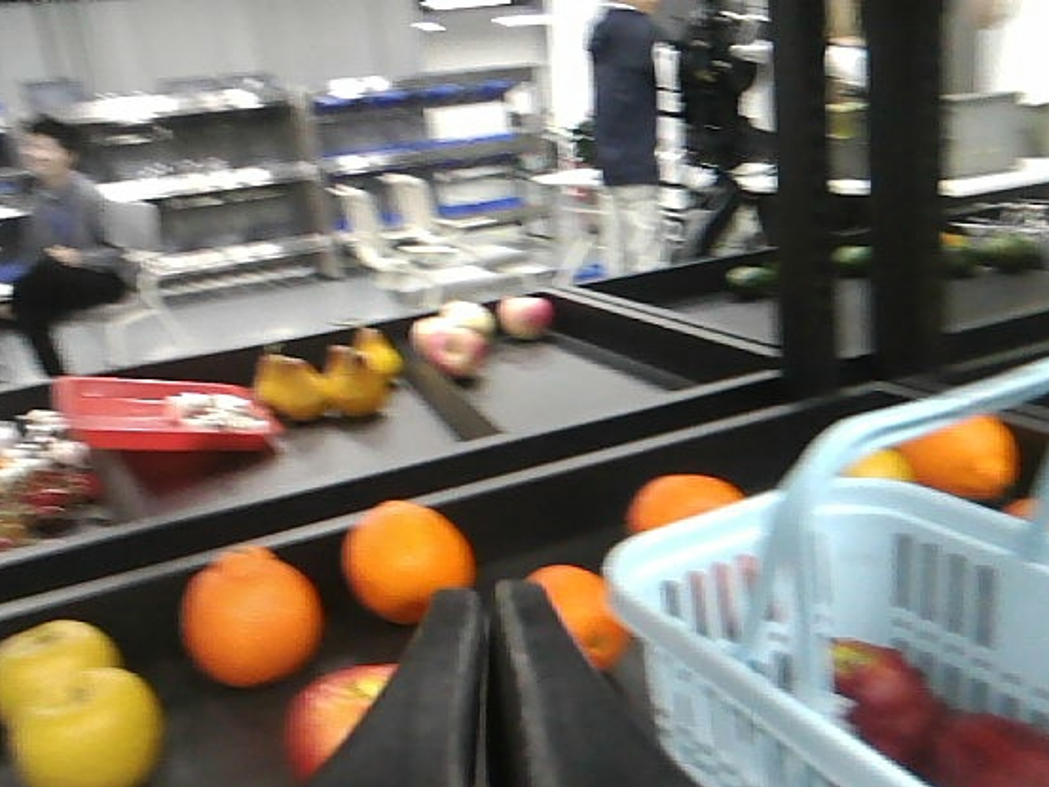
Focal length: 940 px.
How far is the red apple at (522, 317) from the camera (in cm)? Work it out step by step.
Physical span ≈ 9.2 cm
Edges: (497, 317), (552, 317)
Span in the image = 552 - 497 = 55 px
Distance = focal length × physical span / span in the image = 940 × 9.2 / 55 = 157.2 cm
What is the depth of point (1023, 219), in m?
2.043
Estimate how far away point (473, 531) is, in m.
0.822
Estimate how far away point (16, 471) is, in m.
1.122
